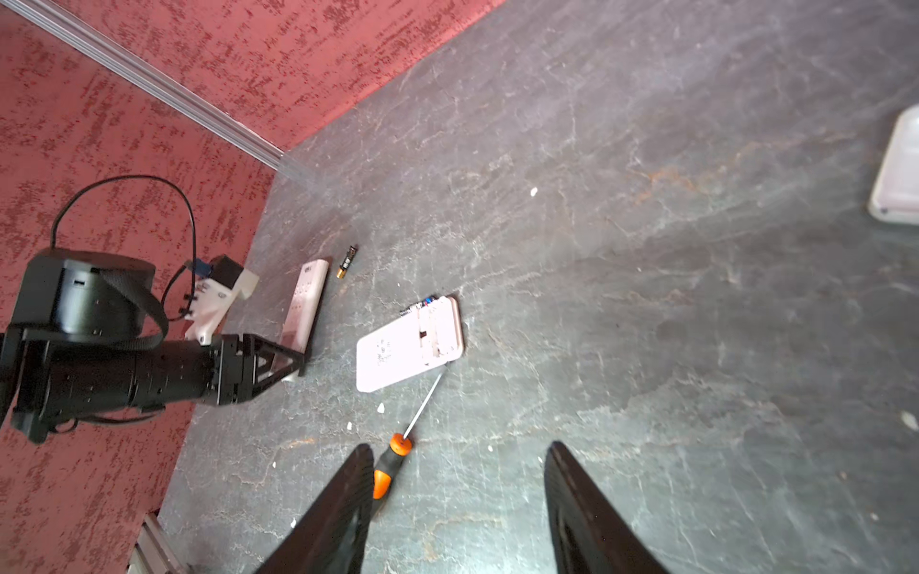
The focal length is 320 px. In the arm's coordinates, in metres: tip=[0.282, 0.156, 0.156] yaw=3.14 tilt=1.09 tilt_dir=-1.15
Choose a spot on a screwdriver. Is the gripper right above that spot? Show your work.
Screwdriver: at (400, 445)
Spot straight below the gripper: (597, 457)
Error right in the picture ≈ -0.152 m
Error up in the picture ≈ 0.010 m
Picture right, in the arm's axes = (cos(yaw), sin(yaw)) = (cos(3.14), sin(3.14)) = (-1.000, 0.002)
Picture up, in the arm's axes = (-sin(yaw), cos(yaw)) = (-0.002, -1.000)
Move = error right × picture right + error up × picture up = -0.152 × (-1.000, 0.002) + 0.010 × (-0.002, -1.000) = (0.152, -0.010) m
Target = tip + move = (0.282, 0.156) + (0.152, -0.010) = (0.434, 0.146) m
Length of the move = √(0.152² + (-0.010)²) = 0.152 m
Lined up (within 0.02 m)? 0.152 ≥ 0.02, so no
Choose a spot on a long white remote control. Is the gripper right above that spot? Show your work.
Long white remote control: at (301, 314)
Spot straight below the gripper: (597, 457)
Error right in the picture ≈ -0.343 m
Error up in the picture ≈ 0.163 m
Picture right, in the arm's axes = (cos(yaw), sin(yaw)) = (cos(3.14), sin(3.14)) = (-1.000, 0.002)
Picture up, in the arm's axes = (-sin(yaw), cos(yaw)) = (-0.002, -1.000)
Move = error right × picture right + error up × picture up = -0.343 × (-1.000, 0.002) + 0.163 × (-0.002, -1.000) = (0.343, -0.164) m
Target = tip + move = (0.282, 0.156) + (0.343, -0.164) = (0.625, -0.008) m
Length of the move = √(0.343² + (-0.164)²) = 0.380 m
Lined up (within 0.02 m)? 0.380 ≥ 0.02, so no
